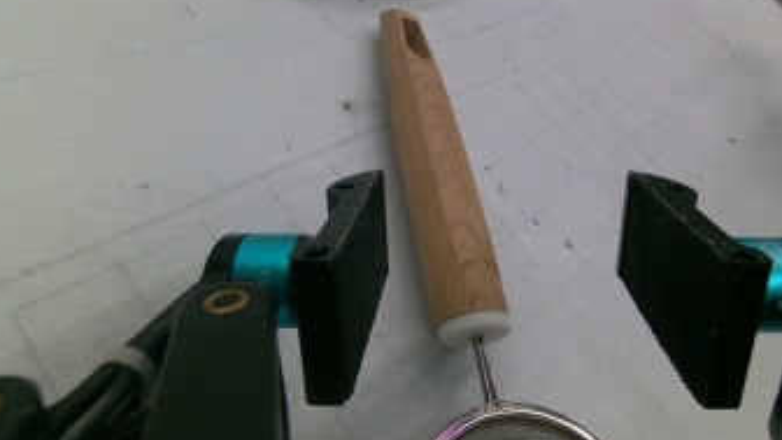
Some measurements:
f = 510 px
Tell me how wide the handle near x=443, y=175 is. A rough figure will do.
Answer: About 2 cm.
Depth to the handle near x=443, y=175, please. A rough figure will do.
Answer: About 15 cm.
